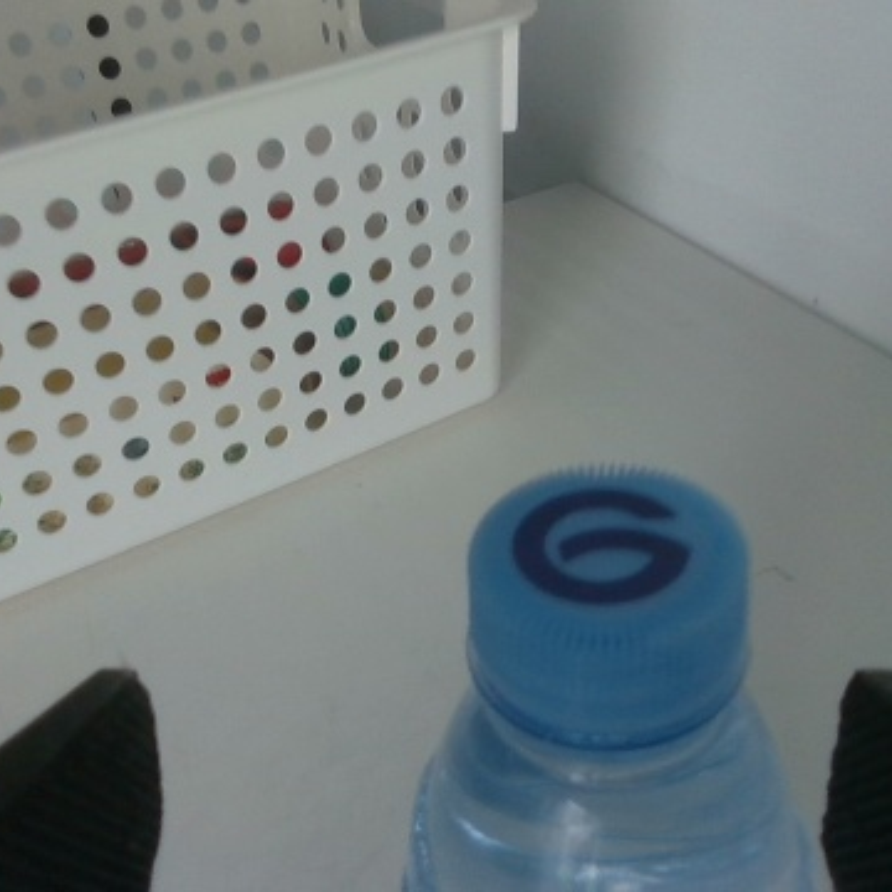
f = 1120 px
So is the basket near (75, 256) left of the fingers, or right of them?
Left
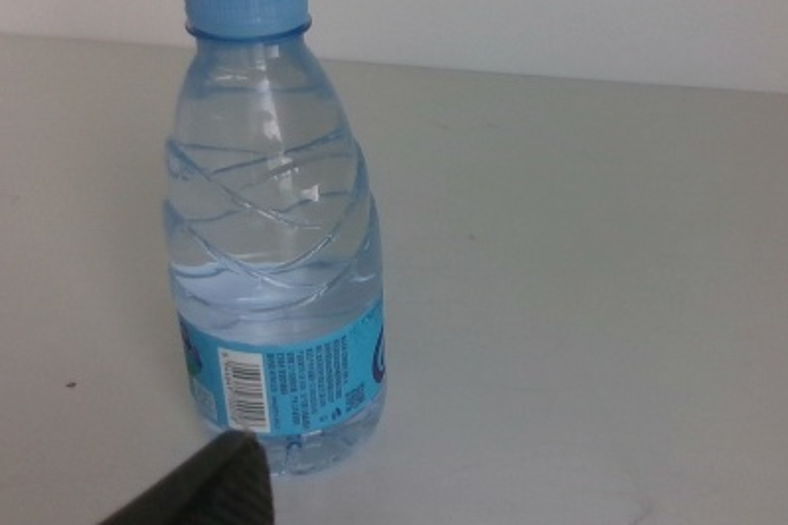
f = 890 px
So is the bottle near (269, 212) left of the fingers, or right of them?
Left
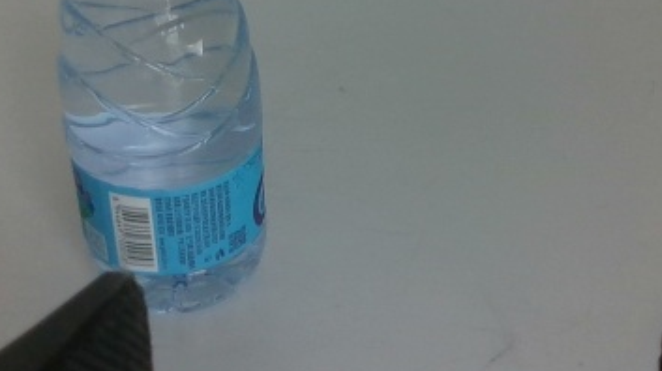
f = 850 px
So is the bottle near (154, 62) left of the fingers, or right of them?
Left
